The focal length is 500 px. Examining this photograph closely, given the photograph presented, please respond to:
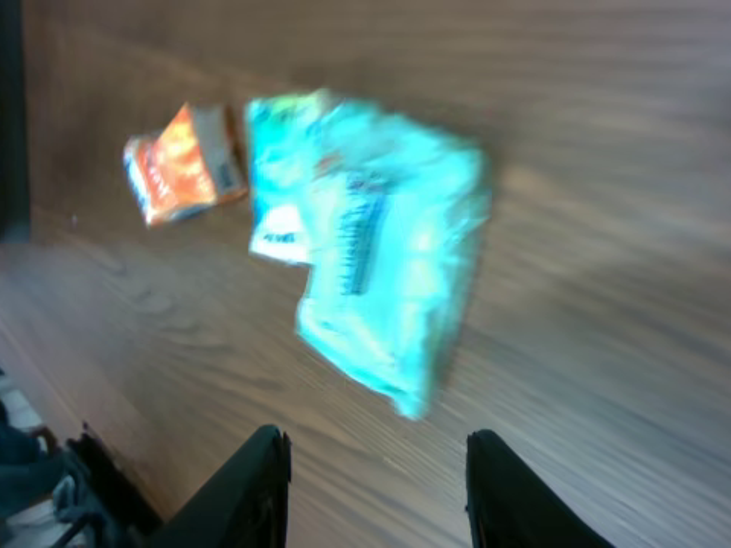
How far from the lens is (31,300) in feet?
1.75

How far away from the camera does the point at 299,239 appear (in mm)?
222

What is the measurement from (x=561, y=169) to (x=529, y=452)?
114mm

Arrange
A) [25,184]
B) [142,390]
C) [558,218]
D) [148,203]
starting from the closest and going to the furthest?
[558,218], [148,203], [142,390], [25,184]

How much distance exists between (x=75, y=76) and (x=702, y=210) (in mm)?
430

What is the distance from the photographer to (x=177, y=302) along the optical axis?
350mm

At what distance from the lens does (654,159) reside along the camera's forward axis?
155 mm

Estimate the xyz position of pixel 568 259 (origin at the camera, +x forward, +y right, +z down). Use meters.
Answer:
(0.177, 0.075, -0.005)

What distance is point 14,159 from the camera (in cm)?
46.6

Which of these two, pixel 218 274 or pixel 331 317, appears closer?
pixel 331 317

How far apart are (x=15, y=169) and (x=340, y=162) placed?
0.42 metres

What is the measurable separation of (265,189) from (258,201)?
10mm

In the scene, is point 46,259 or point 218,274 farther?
point 46,259

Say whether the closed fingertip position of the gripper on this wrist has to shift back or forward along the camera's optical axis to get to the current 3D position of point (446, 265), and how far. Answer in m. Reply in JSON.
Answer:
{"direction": "forward", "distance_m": 0.096}

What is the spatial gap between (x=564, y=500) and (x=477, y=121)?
15.4 centimetres

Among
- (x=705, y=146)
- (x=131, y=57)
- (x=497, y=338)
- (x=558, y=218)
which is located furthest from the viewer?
(x=131, y=57)

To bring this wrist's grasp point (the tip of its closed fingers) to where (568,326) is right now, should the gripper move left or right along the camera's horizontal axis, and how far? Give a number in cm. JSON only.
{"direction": "right", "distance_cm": 7.2}

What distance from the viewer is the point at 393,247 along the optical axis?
188 millimetres

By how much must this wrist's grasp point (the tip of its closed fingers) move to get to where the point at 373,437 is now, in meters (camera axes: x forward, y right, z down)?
(0.158, 0.000, 0.049)

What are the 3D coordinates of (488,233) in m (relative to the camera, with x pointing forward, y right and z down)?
(0.196, 0.049, -0.016)

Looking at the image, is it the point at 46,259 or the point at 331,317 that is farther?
the point at 46,259

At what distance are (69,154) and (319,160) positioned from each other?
319mm

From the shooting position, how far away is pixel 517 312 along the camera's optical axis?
0.634 feet

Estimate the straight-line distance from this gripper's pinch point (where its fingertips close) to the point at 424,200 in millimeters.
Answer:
104

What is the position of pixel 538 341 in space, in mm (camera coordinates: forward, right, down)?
(190, 68, 26)

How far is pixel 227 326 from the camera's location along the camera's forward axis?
31.6 cm

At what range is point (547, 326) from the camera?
0.19 meters
